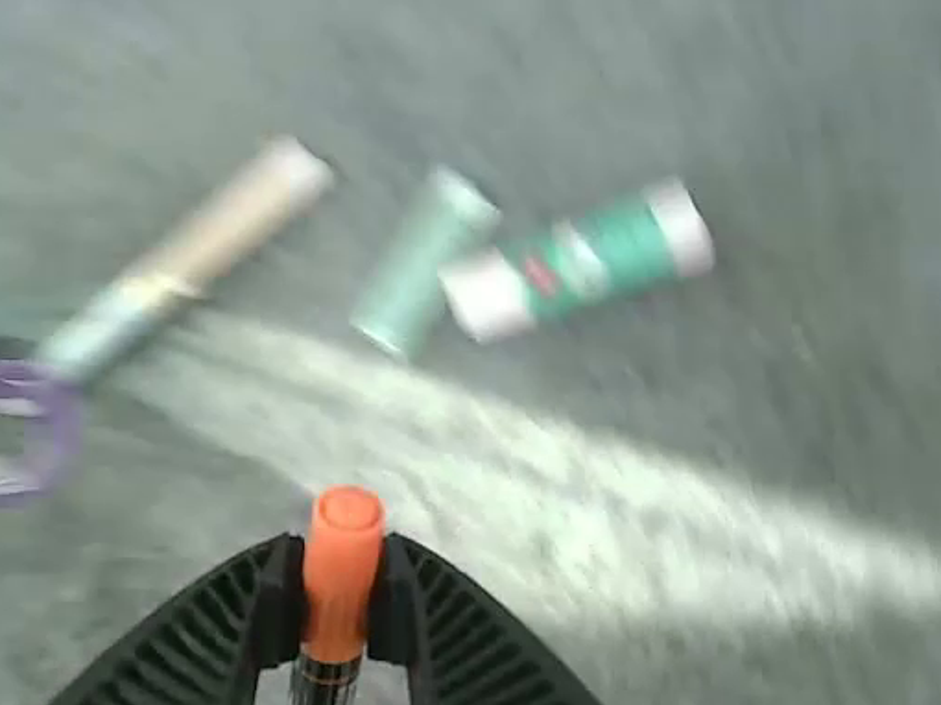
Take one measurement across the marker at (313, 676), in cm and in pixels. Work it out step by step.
True size ≈ 1.0 cm
Edge pixels: (291, 672), (355, 684)
Size in pixels = √((355 - 291)² + (684 - 672)²) = 65 px
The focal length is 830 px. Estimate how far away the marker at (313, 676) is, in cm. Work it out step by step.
Distance from the camera = focal length · true size / size in pixels = 830 · 1.0 / 65 = 12.8 cm
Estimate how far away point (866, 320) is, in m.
0.264
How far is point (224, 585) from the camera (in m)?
0.117
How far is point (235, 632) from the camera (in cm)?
10.7
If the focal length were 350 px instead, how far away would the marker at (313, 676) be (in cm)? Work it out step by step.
Distance from the camera = focal length · true size / size in pixels = 350 · 1.0 / 65 = 5.4 cm
